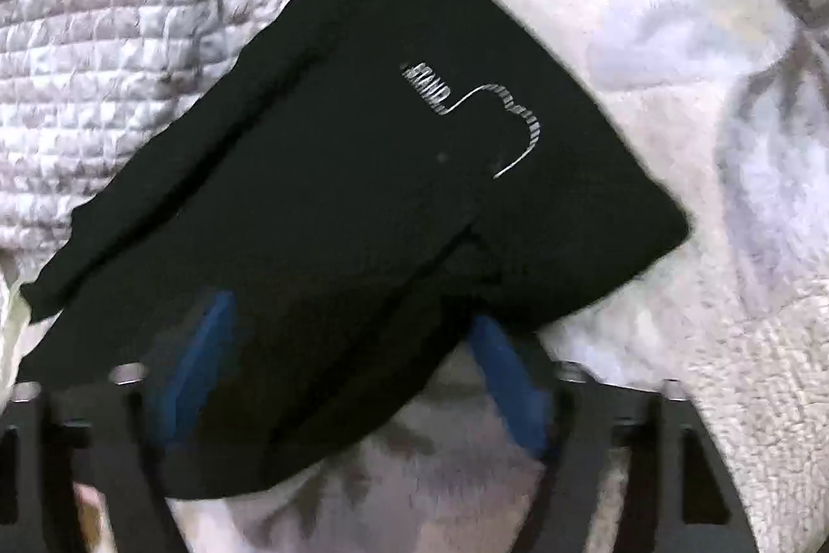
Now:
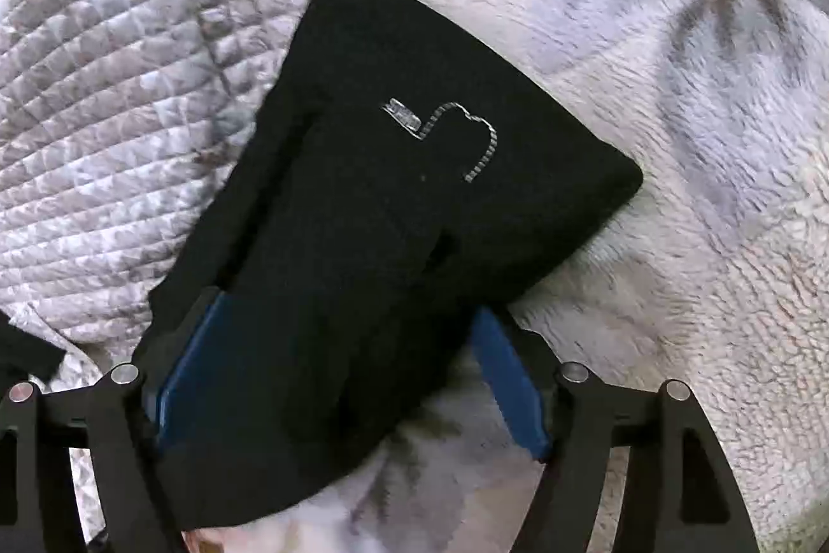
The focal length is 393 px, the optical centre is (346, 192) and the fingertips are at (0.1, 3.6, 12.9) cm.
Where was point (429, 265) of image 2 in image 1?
[440, 257]
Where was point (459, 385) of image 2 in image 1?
[442, 397]
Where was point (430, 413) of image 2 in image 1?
[398, 424]
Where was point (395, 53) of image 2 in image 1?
[433, 20]
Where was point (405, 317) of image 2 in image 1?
[405, 308]
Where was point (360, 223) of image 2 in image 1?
[361, 181]
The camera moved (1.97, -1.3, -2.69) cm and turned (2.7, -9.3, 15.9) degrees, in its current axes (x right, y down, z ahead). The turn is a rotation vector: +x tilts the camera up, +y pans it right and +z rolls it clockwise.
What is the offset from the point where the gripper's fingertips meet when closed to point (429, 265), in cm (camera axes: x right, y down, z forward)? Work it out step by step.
Same point in image 1: (440, 257)
Lens distortion: small
With the camera's turn undone = (440, 257) rotated by (-2.7, 9.3, -15.9) degrees = (529, 241)
Disparity in x = 529 - 429 = 100 px
Pixels from centre = 529 - 346 = 183 px
Depth = (focal length · move right - pixels from centre · move ahead) / disparity = (393 · 1.97 - 183 · (-2.69)) / 100 = (774.21 - (-492.27)) / 100 = 1266.48 / 100 = 12.7 cm
Right of the camera = (x - centre x) · depth / focal length = (429 - 346) · 12.7 / 393 = 2.7 cm
Down from the camera = (y - centre y) · depth / focal length = (265 - 192) · 12.7 / 393 = 2.4 cm
Offset = (right, down, depth) - fingertips = (2.7, 2.4, 12.7) - (0.1, 3.6, 12.9) = (2.6, -1.2, -0.2) cm
Between the fingers? maybe
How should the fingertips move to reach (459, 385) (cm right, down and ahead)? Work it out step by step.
Same point in image 1: (442, 397)
Lens distortion: significant, but it mostly cancels in the depth
With the camera's turn undone = (442, 397) rotated by (-2.7, 9.3, -15.9) degrees = (578, 389)
Disparity in x = 578 - 459 = 119 px
Pixels from centre = 578 - 346 = 232 px
Depth = (focal length · move right - pixels from centre · move ahead) / disparity = (393 · 1.97 - 232 · (-2.69)) / 119 = (774.21 - (-624.08)) / 119 = 1398.29 / 119 = 11.8 cm
Right of the camera ≈ 3.8 cm
Down from the camera ≈ 6.5 cm
Offset = (right, down, depth) - fingertips = (3.8, 6.5, 11.8) - (0.1, 3.6, 12.9) = (3.7, 2.9, -1.1) cm
Between the fingers? no
